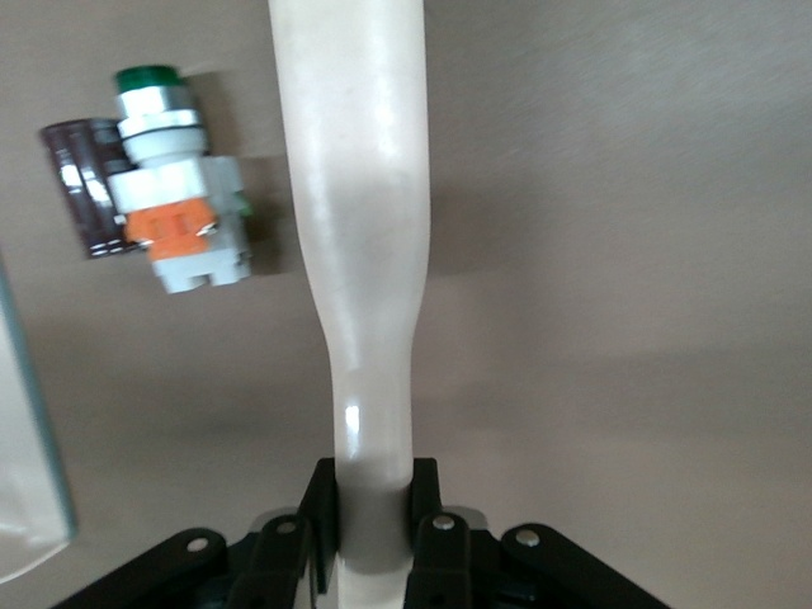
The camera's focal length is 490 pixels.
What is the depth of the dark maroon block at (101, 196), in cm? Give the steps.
Physical size ≈ 5.2 cm
Edges: (75, 120), (121, 253)
Size in the image = √((121 - 75)² + (253 - 120)²) = 141 px
Depth = focal length · physical size / size in the image = 490 · 5.2 / 141 = 18.1 cm
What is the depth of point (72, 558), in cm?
28.1
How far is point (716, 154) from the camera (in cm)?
17.2
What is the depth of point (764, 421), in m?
0.20
